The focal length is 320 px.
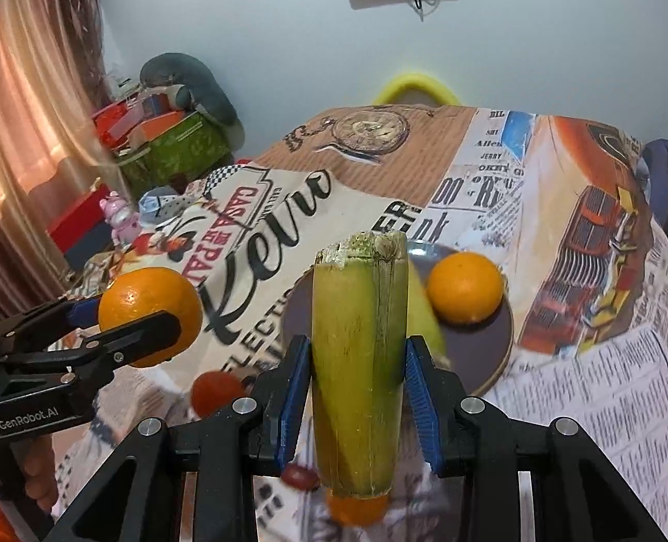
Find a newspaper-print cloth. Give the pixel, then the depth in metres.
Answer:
(623, 339), 0.184 metres

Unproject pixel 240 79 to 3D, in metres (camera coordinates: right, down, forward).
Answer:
(-0.464, -0.921, 1.301)

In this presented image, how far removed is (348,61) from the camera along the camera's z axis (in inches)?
43.47

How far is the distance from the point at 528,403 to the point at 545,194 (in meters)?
0.257

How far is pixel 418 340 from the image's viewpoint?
11.1 centimetres

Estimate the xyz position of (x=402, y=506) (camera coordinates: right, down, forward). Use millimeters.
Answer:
(42, 154, 163)

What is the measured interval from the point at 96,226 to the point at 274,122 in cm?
96.8

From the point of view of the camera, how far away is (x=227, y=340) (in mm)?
302

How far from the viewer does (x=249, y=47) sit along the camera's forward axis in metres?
1.164

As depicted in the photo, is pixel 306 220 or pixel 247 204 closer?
pixel 306 220

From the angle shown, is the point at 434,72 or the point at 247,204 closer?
the point at 247,204

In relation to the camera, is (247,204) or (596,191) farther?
(247,204)

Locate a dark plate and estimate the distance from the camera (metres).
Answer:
[493, 344], 0.222 metres

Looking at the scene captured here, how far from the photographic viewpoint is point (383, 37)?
3.229 ft

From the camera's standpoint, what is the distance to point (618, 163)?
306mm

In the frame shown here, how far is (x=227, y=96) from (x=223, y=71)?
143 millimetres

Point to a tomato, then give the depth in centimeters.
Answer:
(217,391), 22.2 centimeters

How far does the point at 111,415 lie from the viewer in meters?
0.250

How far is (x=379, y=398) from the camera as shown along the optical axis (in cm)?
9.9

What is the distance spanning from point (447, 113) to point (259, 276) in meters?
0.438
